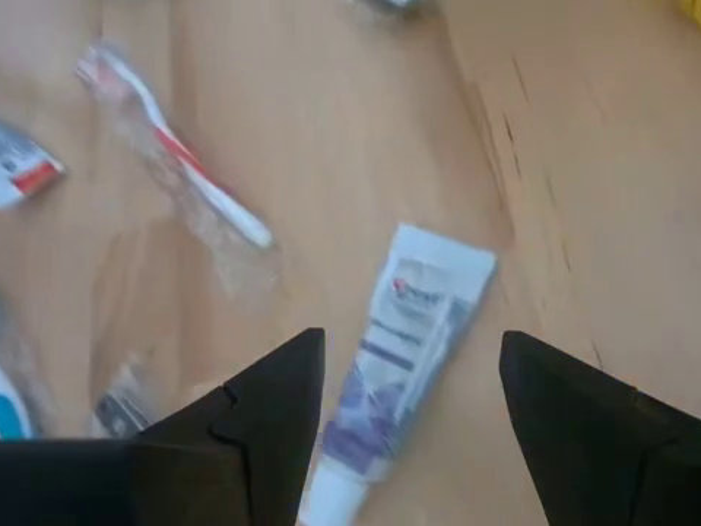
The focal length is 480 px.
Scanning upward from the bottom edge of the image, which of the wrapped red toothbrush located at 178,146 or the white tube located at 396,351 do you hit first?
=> the white tube
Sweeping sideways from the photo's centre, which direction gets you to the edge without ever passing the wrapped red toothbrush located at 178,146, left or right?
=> right
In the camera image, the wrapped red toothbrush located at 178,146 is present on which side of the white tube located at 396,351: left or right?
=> left
